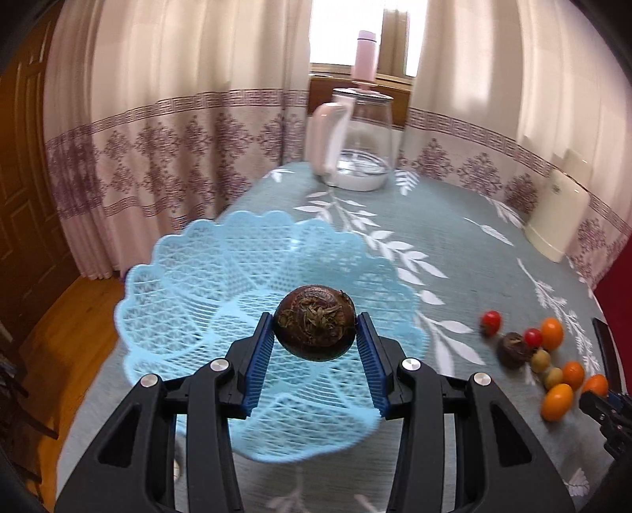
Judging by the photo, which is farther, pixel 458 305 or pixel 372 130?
pixel 372 130

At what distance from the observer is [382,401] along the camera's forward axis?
0.066 meters

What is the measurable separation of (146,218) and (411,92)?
103.2 cm

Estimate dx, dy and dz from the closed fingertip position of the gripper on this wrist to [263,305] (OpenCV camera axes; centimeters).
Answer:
(-4.5, 0.8, 8.3)

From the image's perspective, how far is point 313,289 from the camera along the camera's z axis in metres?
0.121

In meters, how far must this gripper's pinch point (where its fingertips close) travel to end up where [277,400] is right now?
0.069

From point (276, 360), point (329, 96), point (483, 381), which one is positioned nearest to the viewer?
point (483, 381)

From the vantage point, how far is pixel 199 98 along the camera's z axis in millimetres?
506

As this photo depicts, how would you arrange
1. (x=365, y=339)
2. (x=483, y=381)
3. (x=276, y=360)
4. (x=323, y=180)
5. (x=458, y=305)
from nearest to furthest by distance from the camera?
(x=483, y=381), (x=365, y=339), (x=276, y=360), (x=458, y=305), (x=323, y=180)

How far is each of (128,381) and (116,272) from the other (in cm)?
143.5

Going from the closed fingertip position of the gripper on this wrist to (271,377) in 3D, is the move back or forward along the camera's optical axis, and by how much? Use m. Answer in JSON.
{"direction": "forward", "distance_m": 0.030}

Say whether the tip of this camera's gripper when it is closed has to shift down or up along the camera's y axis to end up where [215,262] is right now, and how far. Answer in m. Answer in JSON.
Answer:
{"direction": "up", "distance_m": 0.031}

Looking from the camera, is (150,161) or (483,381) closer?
(483,381)

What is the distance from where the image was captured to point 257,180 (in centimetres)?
65.4

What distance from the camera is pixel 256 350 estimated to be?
0.088 metres

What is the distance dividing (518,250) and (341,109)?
407 millimetres

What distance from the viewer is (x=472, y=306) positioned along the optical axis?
0.238 m

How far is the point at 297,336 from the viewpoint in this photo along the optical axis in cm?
10.7

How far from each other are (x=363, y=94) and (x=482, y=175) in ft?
1.398

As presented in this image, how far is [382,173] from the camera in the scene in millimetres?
444

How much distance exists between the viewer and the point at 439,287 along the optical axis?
0.846 feet

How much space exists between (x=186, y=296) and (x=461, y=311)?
0.277m

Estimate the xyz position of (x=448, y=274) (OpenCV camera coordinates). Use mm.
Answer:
(173, 20, 277)

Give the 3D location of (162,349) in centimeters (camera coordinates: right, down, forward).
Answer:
(-10.4, 6.2, 13.6)

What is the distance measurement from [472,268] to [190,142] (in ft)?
2.527

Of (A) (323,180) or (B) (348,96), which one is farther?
(A) (323,180)

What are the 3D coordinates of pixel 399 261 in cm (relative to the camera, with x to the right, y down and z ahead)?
(10.5, 0.4, 28.6)
